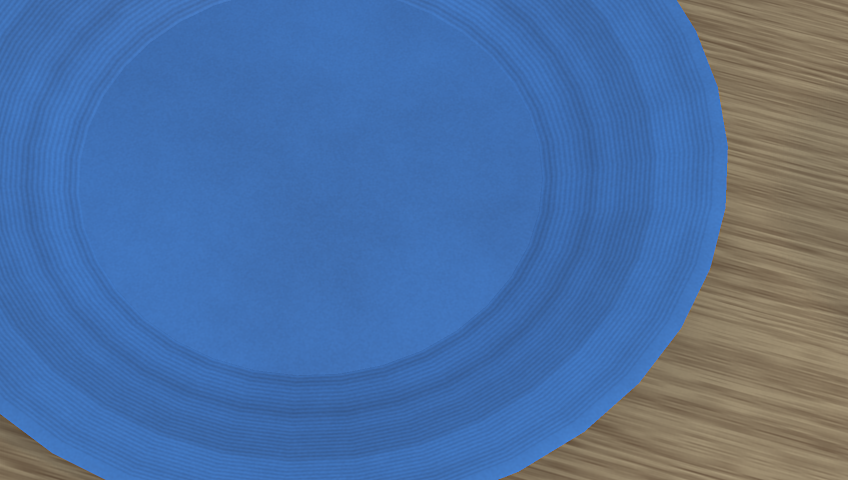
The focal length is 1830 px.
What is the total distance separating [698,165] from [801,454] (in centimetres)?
7.1

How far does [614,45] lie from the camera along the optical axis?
45.6 centimetres

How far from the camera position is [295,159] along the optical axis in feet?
1.47

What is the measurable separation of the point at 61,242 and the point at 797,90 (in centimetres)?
18.9

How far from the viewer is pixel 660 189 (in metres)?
0.43

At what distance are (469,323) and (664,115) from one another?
71 millimetres

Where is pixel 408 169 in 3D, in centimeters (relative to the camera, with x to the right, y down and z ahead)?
(-0.4, -1.7, 44.8)

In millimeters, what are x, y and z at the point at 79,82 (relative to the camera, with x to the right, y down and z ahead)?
(-85, -39, 455)

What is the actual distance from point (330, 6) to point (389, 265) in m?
0.08

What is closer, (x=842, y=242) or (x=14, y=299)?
(x=14, y=299)

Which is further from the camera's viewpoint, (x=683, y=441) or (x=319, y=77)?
(x=319, y=77)

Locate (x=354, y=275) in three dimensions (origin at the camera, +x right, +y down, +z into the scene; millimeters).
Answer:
(-16, 8, 432)

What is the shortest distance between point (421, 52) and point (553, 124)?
40 millimetres

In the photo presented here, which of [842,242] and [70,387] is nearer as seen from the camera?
[70,387]

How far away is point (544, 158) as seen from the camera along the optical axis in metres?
0.45

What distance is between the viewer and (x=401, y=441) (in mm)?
399

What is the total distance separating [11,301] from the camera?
1.359ft

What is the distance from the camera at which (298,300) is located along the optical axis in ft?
1.41

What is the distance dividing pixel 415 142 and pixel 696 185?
7.1cm

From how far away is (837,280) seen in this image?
0.44 metres

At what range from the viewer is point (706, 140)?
43.5 cm
